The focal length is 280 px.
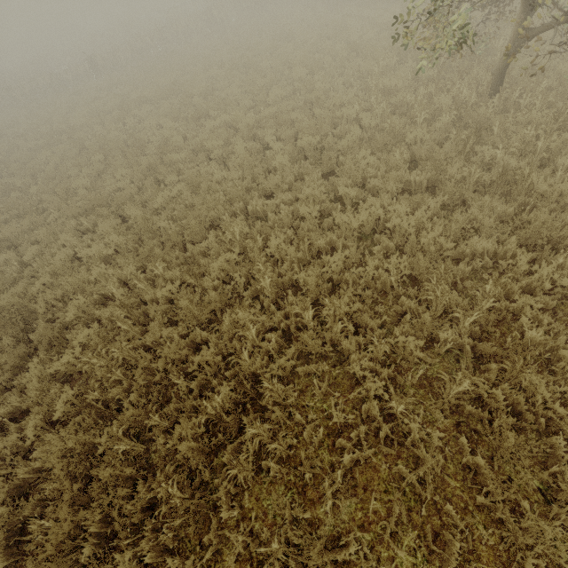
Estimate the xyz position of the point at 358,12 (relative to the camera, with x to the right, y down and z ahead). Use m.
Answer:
(4.12, -14.89, 15.60)

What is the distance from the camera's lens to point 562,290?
419 centimetres

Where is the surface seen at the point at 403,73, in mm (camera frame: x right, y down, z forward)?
(4072, -7190, 9688)

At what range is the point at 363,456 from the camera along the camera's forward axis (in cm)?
362

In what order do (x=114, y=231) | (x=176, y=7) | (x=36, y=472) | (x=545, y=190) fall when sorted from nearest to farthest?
1. (x=36, y=472)
2. (x=545, y=190)
3. (x=114, y=231)
4. (x=176, y=7)

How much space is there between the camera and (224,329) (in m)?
4.95

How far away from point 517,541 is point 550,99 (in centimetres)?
857

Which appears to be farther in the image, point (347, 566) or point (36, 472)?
point (36, 472)

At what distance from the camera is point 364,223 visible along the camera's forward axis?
5699mm

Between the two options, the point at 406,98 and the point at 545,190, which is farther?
the point at 406,98

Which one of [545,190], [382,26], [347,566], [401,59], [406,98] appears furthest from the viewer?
[382,26]

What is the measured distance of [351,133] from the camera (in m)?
7.55

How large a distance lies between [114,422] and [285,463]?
267 centimetres

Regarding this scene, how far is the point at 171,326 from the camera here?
19.3 ft

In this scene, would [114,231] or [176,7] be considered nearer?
[114,231]

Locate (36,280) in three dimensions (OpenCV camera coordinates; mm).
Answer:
(-6663, -84, 7656)

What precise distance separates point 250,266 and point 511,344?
4555 mm

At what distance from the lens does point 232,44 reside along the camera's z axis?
17.9m

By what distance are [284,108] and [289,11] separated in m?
15.9

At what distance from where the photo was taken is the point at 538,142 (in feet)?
18.8

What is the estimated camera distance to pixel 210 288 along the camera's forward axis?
586cm

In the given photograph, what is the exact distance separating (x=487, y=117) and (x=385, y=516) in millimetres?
8722
